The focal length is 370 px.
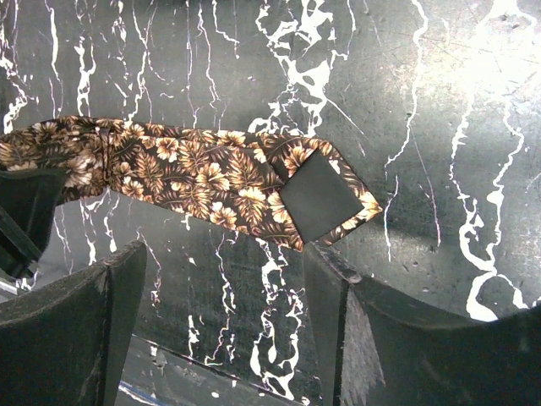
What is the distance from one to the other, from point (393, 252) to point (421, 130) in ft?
0.246

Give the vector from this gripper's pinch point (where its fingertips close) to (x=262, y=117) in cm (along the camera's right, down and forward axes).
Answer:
(1.4, -7.9, 10.8)

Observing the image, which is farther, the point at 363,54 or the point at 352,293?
the point at 363,54

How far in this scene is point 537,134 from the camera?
0.193 metres

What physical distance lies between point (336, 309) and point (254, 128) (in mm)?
180

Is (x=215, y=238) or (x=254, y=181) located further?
(x=215, y=238)

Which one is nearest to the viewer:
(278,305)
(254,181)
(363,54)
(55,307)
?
(55,307)

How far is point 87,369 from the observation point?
90 millimetres

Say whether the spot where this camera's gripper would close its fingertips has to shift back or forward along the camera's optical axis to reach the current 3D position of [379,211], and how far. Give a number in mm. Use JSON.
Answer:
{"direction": "forward", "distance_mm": 82}

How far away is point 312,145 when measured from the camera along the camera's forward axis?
23.7cm

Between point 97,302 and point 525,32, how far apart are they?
0.733 ft

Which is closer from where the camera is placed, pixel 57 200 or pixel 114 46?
pixel 57 200

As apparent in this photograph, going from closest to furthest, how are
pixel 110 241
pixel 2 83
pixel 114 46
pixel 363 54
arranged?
pixel 363 54
pixel 114 46
pixel 110 241
pixel 2 83

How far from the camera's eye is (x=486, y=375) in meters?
0.048

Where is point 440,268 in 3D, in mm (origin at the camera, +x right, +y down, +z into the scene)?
(100, 39, 224)

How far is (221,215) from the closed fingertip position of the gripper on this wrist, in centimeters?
13.1

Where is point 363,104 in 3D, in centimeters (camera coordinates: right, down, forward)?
(5.6, -5.9, 22.6)

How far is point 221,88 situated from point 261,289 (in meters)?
0.154

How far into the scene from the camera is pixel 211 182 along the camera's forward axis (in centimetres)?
27.1

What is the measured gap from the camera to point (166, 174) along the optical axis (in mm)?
289

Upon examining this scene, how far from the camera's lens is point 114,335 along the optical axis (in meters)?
0.109

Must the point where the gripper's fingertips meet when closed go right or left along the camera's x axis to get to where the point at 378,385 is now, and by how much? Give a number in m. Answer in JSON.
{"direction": "right", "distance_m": 0.041}

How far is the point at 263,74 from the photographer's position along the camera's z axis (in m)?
0.250

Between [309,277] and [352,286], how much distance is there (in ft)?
0.141

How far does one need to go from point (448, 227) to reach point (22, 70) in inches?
16.51

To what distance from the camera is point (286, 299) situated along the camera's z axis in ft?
0.898

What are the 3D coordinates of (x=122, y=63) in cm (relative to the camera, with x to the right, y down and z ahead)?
(-12.6, -11.9, 30.2)
